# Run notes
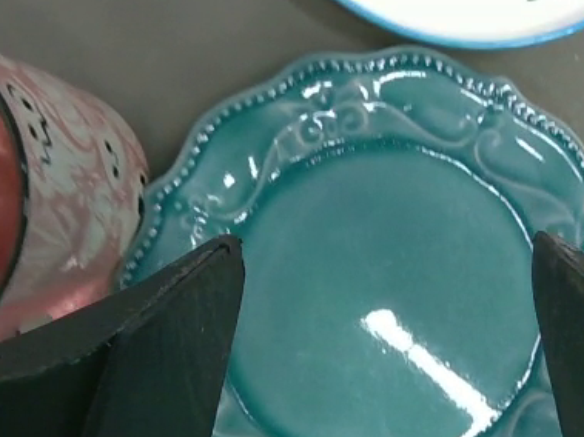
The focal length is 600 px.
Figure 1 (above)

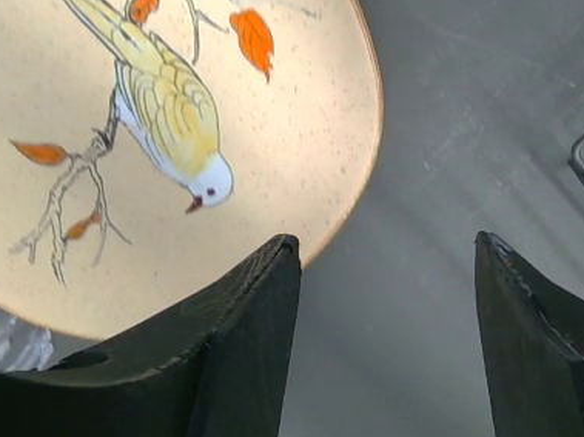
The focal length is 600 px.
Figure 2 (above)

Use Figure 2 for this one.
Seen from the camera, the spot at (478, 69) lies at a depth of 24 cm.
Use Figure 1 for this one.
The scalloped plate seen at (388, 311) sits 25 cm from the camera.
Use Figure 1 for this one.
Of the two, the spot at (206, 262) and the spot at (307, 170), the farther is the spot at (307, 170).
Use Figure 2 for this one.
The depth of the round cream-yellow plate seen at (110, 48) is 25 cm.
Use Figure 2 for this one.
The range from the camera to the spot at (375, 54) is 23 cm.
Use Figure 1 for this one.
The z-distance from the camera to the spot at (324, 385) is 25 cm.
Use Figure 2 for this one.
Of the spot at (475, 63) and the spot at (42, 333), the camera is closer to the spot at (475, 63).
